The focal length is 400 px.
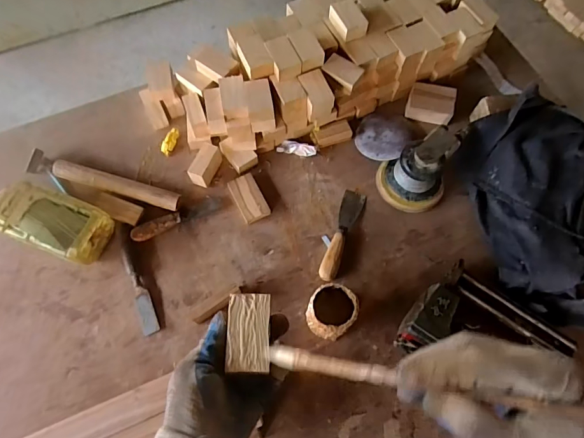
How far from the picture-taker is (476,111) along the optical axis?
726mm

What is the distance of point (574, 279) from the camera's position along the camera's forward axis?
58.9cm

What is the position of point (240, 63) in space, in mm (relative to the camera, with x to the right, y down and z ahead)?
(-86, -258, 657)

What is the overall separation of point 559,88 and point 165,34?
177.3cm

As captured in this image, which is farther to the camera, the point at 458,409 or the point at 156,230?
the point at 156,230

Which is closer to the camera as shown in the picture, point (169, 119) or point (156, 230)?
point (156, 230)

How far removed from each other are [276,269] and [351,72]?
0.349 meters

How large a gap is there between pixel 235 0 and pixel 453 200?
5.083ft

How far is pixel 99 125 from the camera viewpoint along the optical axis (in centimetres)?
73.0

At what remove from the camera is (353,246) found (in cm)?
66.3

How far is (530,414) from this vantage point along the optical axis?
0.254 m

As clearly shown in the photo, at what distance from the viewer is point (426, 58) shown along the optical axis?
0.695m

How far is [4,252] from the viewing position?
64.2 cm

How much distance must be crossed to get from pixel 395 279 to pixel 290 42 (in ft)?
1.380

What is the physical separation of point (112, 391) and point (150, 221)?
26.0 centimetres

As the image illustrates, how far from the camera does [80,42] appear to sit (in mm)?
1729

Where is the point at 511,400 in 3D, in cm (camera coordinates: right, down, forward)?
(14.3, 11.8, 26.1)

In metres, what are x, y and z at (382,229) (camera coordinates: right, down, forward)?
(0.151, 0.017, 0.669)

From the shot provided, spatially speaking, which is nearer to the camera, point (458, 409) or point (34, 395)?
point (458, 409)

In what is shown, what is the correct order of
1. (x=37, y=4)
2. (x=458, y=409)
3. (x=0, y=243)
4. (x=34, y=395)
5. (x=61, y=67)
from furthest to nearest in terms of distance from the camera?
1. (x=61, y=67)
2. (x=37, y=4)
3. (x=0, y=243)
4. (x=34, y=395)
5. (x=458, y=409)

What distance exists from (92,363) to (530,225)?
69.7 centimetres

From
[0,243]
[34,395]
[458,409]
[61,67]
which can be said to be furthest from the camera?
[61,67]

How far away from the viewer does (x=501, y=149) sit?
0.659 m
